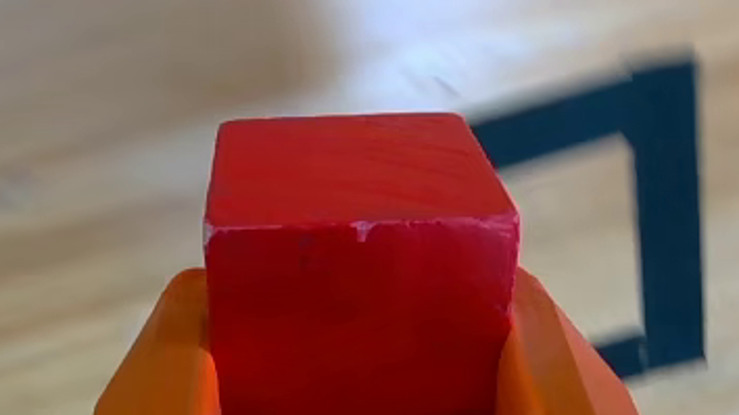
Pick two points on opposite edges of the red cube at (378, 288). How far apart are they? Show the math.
Actual span: about 4.1 cm
Endpoints: (208, 294), (511, 284)
Apparent span = sqrt((511 - 208)^2 + (294 - 284)^2) = 303 px
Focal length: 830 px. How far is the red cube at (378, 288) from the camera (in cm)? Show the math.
Distance = focal length * actual span / apparent span = 830 * 4.1 / 303 = 11.2 cm
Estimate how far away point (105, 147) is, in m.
0.205
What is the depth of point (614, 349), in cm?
25.1
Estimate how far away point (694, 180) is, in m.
0.228
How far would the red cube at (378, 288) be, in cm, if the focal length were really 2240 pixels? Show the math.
Distance = focal length * actual span / apparent span = 2240 * 4.1 / 303 = 30.3 cm
